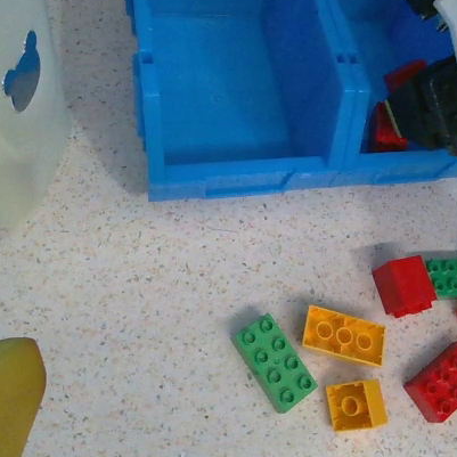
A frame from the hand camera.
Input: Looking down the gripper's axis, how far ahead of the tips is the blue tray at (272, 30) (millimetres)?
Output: 413
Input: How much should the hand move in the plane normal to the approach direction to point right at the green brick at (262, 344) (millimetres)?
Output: 2 right; 167 down
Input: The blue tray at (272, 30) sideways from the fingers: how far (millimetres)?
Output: 10 right
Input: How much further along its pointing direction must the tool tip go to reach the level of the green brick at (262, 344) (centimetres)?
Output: 17.3
